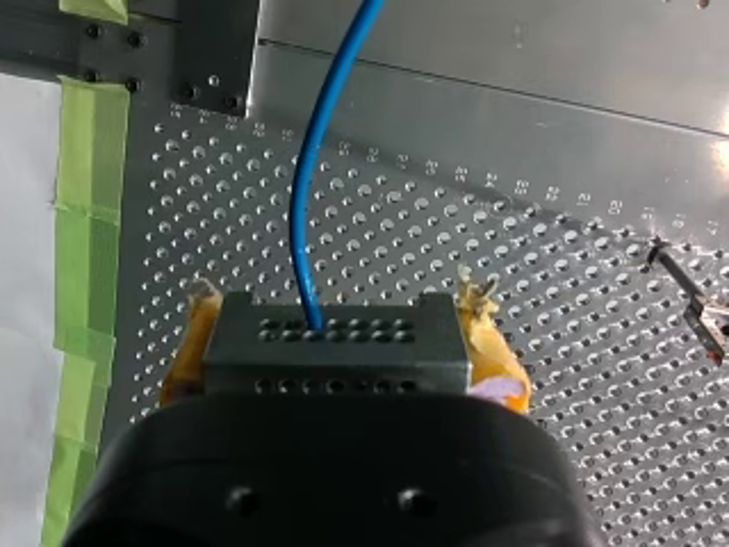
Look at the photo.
- Guess how far the point at [670, 144] is from the lens. Answer in a sentence.
- Relative to the camera, the point at [670, 144] sits at a depth of 43.8 cm.
- Distance of the point at [358, 301] from the lens? Answer in a sentence.
- The camera sees the point at [358, 301] at a depth of 50.2 cm.
- Measure the point at [358, 301] to the point at [258, 174], straight line. Answer in a sentence.
- Measured point to point, the point at [358, 301] and the point at [258, 174] are 11.8 cm apart.
- Camera distance of the point at [222, 160]? Answer in a sentence.
- The depth of the point at [222, 160] is 48.6 cm.
- What's the distance to the point at [153, 39] from the camera position? Answer in a sentence.
- The distance from the camera to the point at [153, 39] is 46.6 cm.
- Tell me the distance between the point at [153, 39] and the point at [222, 160]. Answer in a sentence.
- A string stretched from the point at [153, 39] to the point at [222, 160] would measure 9.2 cm.
